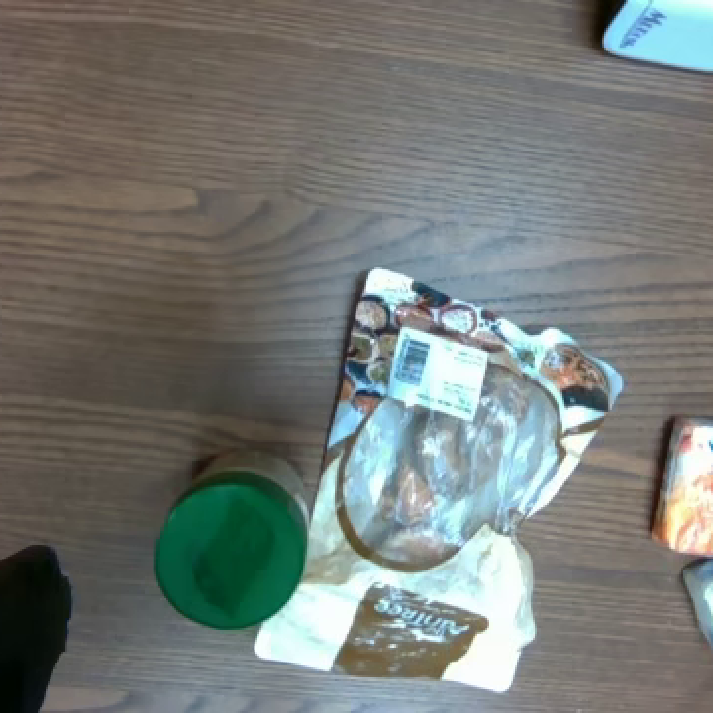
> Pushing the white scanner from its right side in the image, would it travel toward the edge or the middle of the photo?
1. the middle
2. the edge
1. the middle
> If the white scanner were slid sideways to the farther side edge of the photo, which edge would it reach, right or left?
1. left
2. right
1. left
